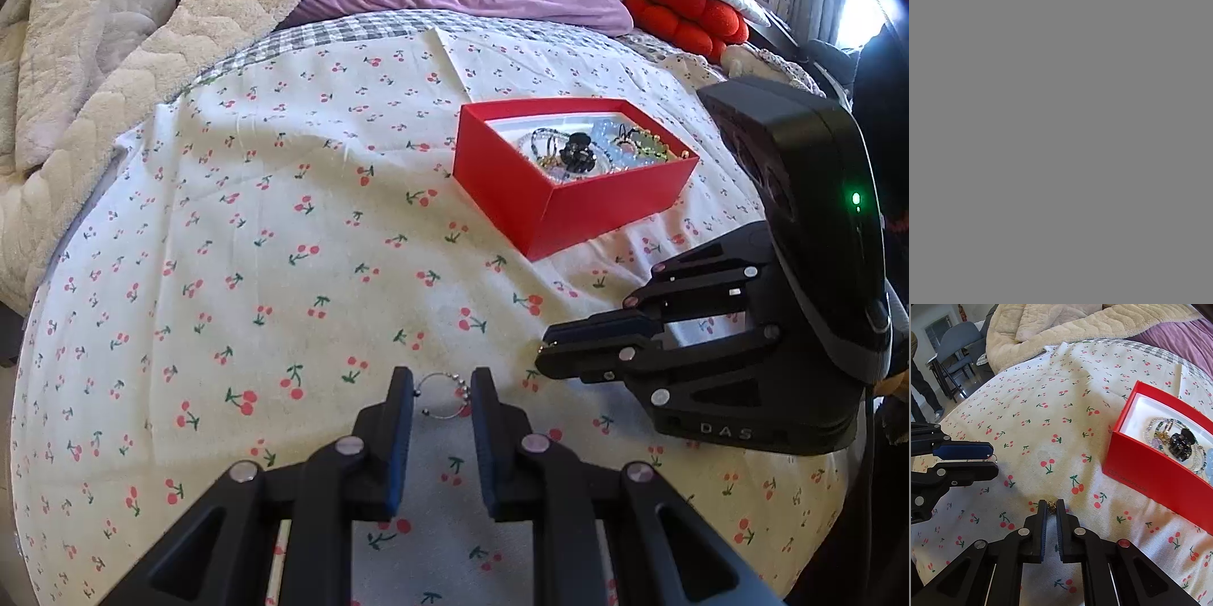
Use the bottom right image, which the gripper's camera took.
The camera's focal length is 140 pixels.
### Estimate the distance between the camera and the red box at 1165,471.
I'd estimate 78 mm.

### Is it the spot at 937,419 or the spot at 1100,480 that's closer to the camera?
The spot at 1100,480, by the look of it.

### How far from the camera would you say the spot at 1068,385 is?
Estimated at 222 mm.

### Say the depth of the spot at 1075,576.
Its depth is about 82 mm.

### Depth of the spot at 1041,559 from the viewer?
It's 61 mm away.

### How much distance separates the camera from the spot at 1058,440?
156 mm.

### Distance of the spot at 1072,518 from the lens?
Maybe 92 mm.

